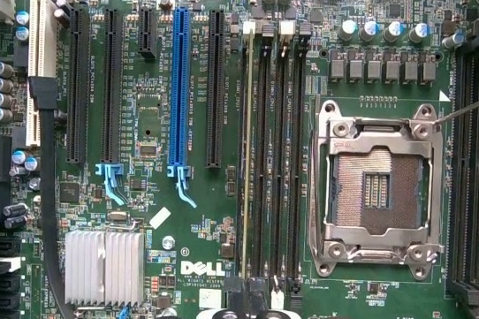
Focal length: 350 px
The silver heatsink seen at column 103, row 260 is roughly 0.04 meters across.
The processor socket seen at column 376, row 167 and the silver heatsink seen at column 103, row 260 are 0.17 meters apart.
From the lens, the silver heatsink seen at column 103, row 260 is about 0.20 meters away.
